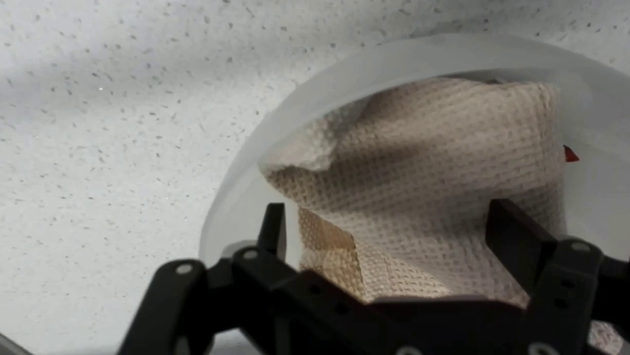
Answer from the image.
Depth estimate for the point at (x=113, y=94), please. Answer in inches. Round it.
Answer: 8 inches
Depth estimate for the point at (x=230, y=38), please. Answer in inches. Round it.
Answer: 7 inches
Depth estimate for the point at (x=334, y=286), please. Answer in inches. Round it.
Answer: 4 inches
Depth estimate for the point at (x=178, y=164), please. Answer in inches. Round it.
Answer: 9 inches
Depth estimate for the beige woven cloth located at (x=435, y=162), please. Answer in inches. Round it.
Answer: 6 inches
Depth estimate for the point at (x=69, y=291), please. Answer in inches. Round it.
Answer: 12 inches
